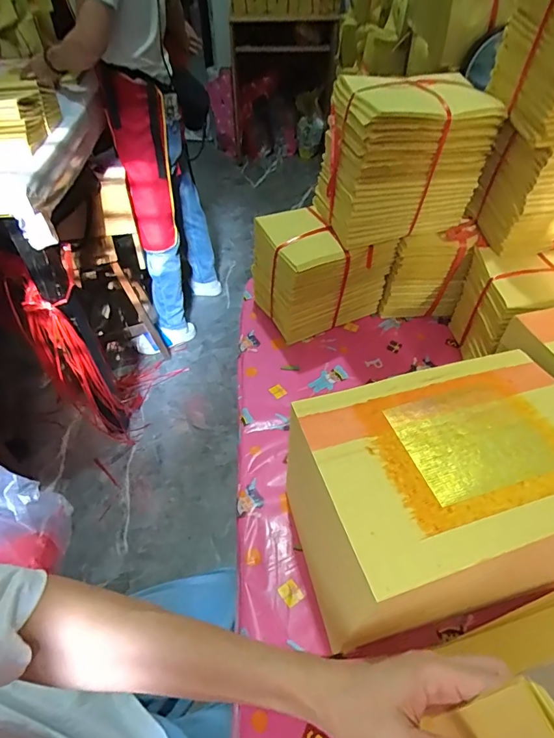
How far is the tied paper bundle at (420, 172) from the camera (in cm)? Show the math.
Endpoints: (325, 136), (496, 136)
Real size ≈ 21.4 cm
Apparent size = 496 − 325 = 171 px
Focal length ≈ 430 px
Depth = focal length × real size ÷ apparent size = 430 × 21.4 ÷ 171 = 53.8 cm
